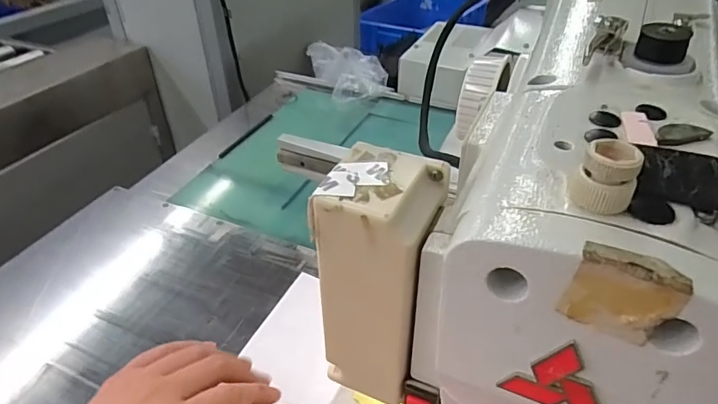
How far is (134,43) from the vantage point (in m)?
1.035

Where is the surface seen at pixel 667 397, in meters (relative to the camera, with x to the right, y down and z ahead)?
(0.102, 0.064, 0.162)

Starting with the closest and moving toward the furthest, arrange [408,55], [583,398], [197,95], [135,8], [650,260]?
[650,260] → [583,398] → [408,55] → [135,8] → [197,95]

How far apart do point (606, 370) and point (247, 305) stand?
0.358 m

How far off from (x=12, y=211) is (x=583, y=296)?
103.2cm

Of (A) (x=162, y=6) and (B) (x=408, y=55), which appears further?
(A) (x=162, y=6)

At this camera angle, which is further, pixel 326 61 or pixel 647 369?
pixel 326 61

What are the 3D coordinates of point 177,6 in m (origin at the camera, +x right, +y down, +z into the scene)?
(-0.387, -0.416, 1.047)

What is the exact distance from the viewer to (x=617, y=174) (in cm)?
15.5

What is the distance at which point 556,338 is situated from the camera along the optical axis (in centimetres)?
16.9

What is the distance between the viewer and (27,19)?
3.851ft

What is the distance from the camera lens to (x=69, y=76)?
3.103 ft

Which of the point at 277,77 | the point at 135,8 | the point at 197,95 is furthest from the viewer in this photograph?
the point at 197,95

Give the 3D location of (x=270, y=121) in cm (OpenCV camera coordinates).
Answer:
(-13.5, -12.2, 74.9)

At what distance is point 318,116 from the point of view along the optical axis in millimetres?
754

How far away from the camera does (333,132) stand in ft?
2.364

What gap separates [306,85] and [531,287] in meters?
0.728

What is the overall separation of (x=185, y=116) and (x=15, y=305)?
69.2 cm

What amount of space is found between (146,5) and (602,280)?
3.597ft

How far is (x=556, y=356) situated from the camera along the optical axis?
6.77 inches

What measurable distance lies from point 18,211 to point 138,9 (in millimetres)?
462

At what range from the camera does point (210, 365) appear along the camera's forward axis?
1.032 ft
